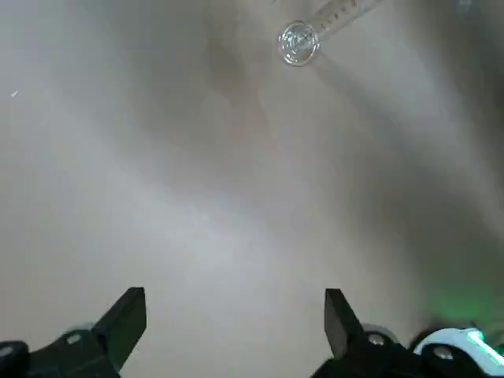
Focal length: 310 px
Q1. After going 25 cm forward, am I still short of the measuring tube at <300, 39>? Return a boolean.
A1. true

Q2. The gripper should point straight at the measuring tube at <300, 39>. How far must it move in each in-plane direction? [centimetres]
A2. You'd go 7.1 cm to the right and 23.4 cm up.

